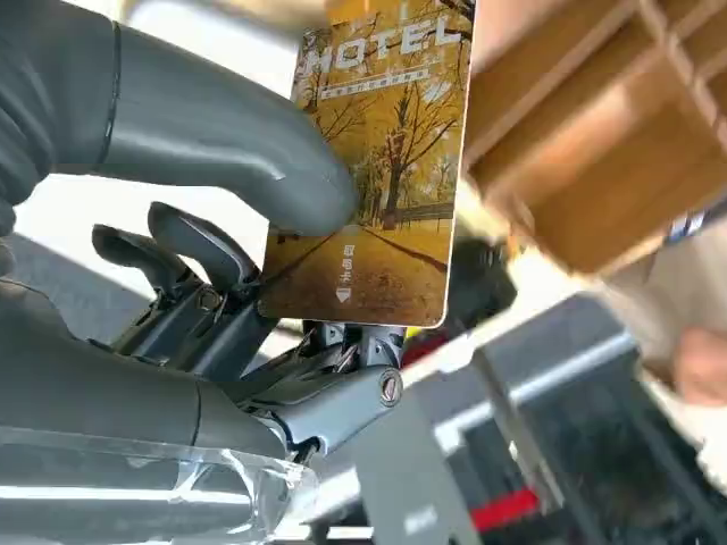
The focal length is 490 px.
The range from the camera to the organiser at [641, 114] is 28.7 centimetres.
Measured in 3D, the distance from the organiser at [641, 114] to the spot at [620, 118] is 1.1 centimetres.
The z-distance from the camera to the spot at [720, 309] is 73.5 centimetres.
